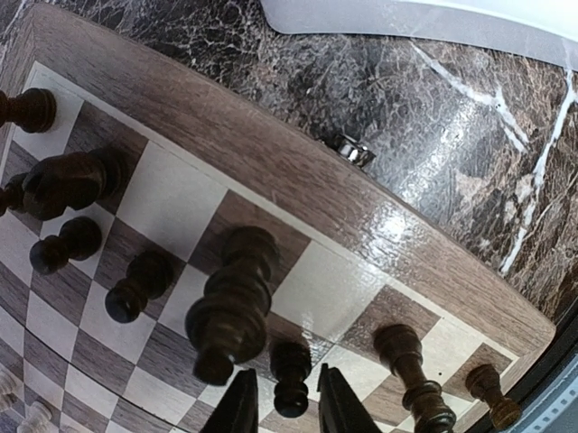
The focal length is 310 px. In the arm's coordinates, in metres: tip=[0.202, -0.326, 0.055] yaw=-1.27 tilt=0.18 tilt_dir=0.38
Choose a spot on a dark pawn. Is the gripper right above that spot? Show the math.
Dark pawn: at (291, 374)
Where the gripper would land: (288, 381)
Gap right in the picture ~ 0.001 m
Gap up in the picture ~ 0.001 m
Picture right, in the arm's axes = (cos(yaw), sin(yaw)) = (cos(-1.27), sin(-1.27)) = (0.296, -0.955)
Picture up, in the arm's axes = (-sin(yaw), cos(yaw)) = (0.955, 0.296)
Move = gap right * picture right + gap up * picture up = 0.001 * (0.296, -0.955) + 0.001 * (0.955, 0.296) = (0.001, -0.001) m
New position = tip + move = (0.202, -0.326) + (0.001, -0.001) = (0.203, -0.327) m
Distance to move = sqrt(0.001**2 + (-0.001)**2) = 0.001 m
Lined up (within 0.02 m)? 0.001 < 0.02, so yes
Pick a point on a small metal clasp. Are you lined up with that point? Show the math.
Small metal clasp: at (352, 151)
Where the gripper would land: (288, 381)
Gap right in the picture ~ 0.022 m
Gap up in the picture ~ 0.072 m
Picture right, in the arm's axes = (cos(yaw), sin(yaw)) = (cos(-1.27), sin(-1.27)) = (0.296, -0.955)
Picture up, in the arm's axes = (-sin(yaw), cos(yaw)) = (0.955, 0.296)
Move = gap right * picture right + gap up * picture up = 0.022 * (0.296, -0.955) + 0.072 * (0.955, 0.296) = (0.075, 0.000) m
New position = tip + move = (0.202, -0.326) + (0.075, 0.000) = (0.277, -0.326) m
Distance to move = sqrt(0.075**2 + 0.000**2) = 0.075 m
Lined up (within 0.02 m)? 0.075 >= 0.02, so no
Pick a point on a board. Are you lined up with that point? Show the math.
Board: at (298, 180)
Where the gripper would land: (288, 381)
Gap right in the picture ~ 0.004 m
Gap up in the picture ~ 0.063 m
Picture right, in the arm's axes = (cos(yaw), sin(yaw)) = (cos(-1.27), sin(-1.27)) = (0.296, -0.955)
Picture up, in the arm's axes = (-sin(yaw), cos(yaw)) = (0.955, 0.296)
Move = gap right * picture right + gap up * picture up = 0.004 * (0.296, -0.955) + 0.063 * (0.955, 0.296) = (0.061, 0.015) m
New position = tip + move = (0.202, -0.326) + (0.061, 0.015) = (0.263, -0.311) m
Distance to move = sqrt(0.061**2 + 0.015**2) = 0.063 m
Lined up (within 0.02 m)? 0.063 >= 0.02, so no
